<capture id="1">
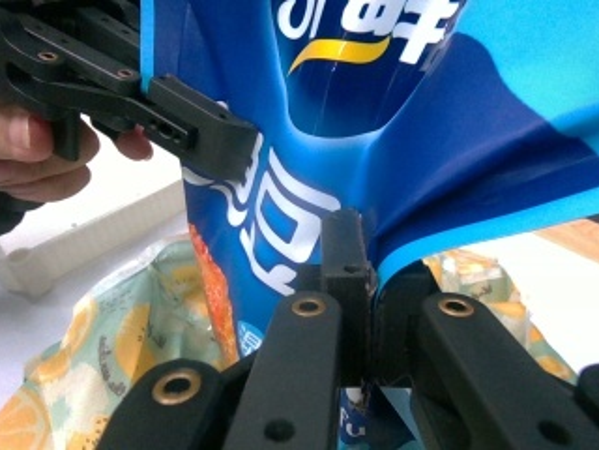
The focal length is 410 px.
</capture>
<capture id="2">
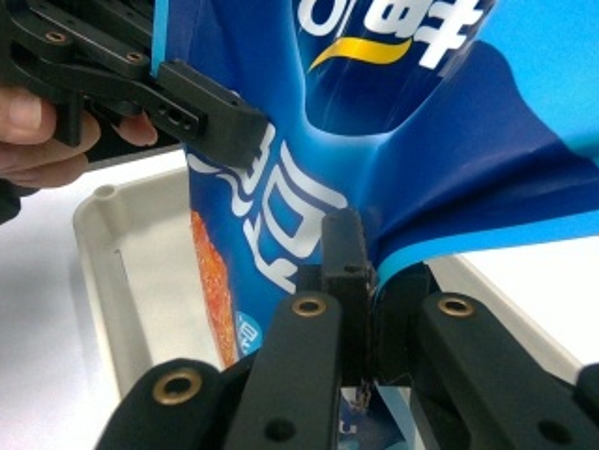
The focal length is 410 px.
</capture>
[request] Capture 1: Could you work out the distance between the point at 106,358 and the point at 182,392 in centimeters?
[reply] Approx. 16.1cm
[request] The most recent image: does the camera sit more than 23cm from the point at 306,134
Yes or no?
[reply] No
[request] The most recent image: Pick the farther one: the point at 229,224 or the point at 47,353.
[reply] The point at 47,353
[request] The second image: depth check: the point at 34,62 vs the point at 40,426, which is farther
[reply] The point at 40,426
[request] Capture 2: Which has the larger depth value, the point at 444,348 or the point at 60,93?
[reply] The point at 60,93
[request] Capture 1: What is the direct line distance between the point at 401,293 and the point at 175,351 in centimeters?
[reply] Approx. 17.3cm
